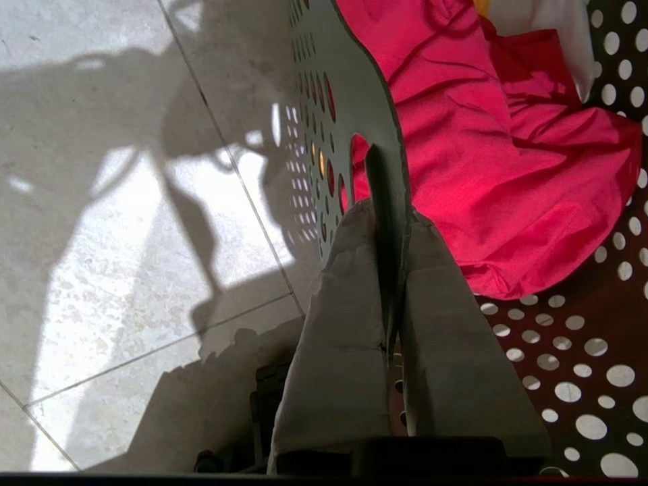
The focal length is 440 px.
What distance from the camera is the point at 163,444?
60.3 centimetres

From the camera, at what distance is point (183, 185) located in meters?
0.510

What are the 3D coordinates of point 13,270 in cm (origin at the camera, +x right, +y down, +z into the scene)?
(-34.0, 3.0, 49.5)

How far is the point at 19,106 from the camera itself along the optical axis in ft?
1.475

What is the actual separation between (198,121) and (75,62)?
126 mm

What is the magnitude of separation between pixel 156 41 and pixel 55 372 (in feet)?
1.320

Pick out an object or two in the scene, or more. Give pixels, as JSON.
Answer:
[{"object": "laundry basket", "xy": [344, 88]}]

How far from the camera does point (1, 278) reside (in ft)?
1.624

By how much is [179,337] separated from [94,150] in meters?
0.241

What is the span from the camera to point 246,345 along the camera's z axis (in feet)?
1.913

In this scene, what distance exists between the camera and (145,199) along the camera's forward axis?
1.656 feet

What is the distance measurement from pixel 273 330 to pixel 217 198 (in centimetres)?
18.8

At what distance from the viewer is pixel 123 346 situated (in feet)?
1.804

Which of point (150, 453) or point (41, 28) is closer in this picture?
point (41, 28)

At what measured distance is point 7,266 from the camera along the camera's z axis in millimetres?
493

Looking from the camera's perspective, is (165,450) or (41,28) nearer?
(41,28)

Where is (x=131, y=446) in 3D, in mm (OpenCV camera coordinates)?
(-256, 271, 592)
